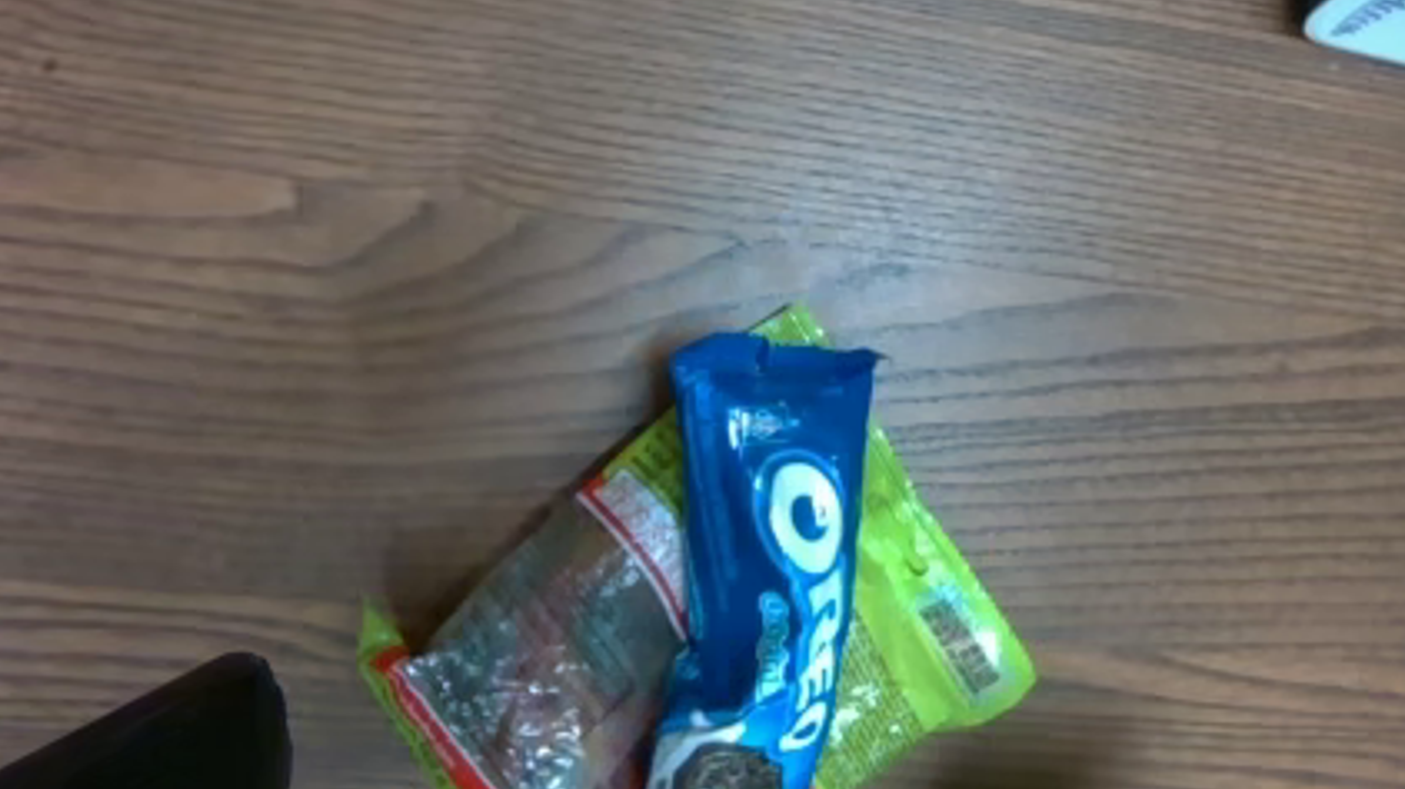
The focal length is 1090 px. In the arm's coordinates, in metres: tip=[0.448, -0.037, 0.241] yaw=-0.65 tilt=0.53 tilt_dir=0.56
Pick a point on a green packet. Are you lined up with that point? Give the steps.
Green packet: at (521, 704)
Going straight down, the gripper lands at: (689, 487)
Error right in the picture ≈ -0.044 m
Error up in the picture ≈ -0.058 m
Picture right, in the arm's axes = (cos(yaw), sin(yaw)) = (cos(-0.65), sin(-0.65)) = (0.796, -0.605)
Picture up, in the arm's axes = (-sin(yaw), cos(yaw)) = (0.605, 0.796)
Move = error right * picture right + error up * picture up = -0.044 * (0.796, -0.605) + (-0.058) * (0.605, 0.796) = (-0.070, -0.020) m
New position = tip + move = (0.448, -0.037) + (-0.070, -0.020) = (0.378, -0.057) m
Length of the move = sqrt((-0.070)^2 + (-0.020)^2) = 0.073 m
Lined up (within 0.02 m)? 0.073 >= 0.02, so no
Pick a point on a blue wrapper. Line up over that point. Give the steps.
Blue wrapper: at (774, 397)
Going straight down, the gripper lands at: (689, 487)
Error right in the picture ≈ 0.021 m
Error up in the picture ≈ 0.024 m
Picture right, in the arm's axes = (cos(yaw), sin(yaw)) = (cos(-0.65), sin(-0.65)) = (0.796, -0.605)
Picture up, in the arm's axes = (-sin(yaw), cos(yaw)) = (0.605, 0.796)
Move = error right * picture right + error up * picture up = 0.021 * (0.796, -0.605) + 0.024 * (0.605, 0.796) = (0.031, 0.006) m
New position = tip + move = (0.448, -0.037) + (0.031, 0.006) = (0.479, -0.031) m
Length of the move = sqrt(0.031^2 + 0.006^2) = 0.032 m
Lined up already (within 0.02 m)? 0.032 >= 0.02, so no
